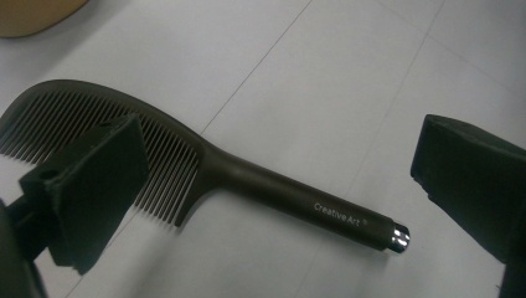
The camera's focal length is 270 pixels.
[request] narrower than 3 cm, the long handle? (Y/N)
[reply] Y
[request] From the camera, how far is the comb? Answer in centimetres. Roughly is fine.
[reply] ~14 cm
[request] Determine the distance from the long handle near (290, 196) to the comb near (62, 106). Answer in centimetres. Roughly is fine.
[reply] ~13 cm
[request] Can u tell how long the long handle is
Answer in centimetres. Roughly is fine.
[reply] ~10 cm
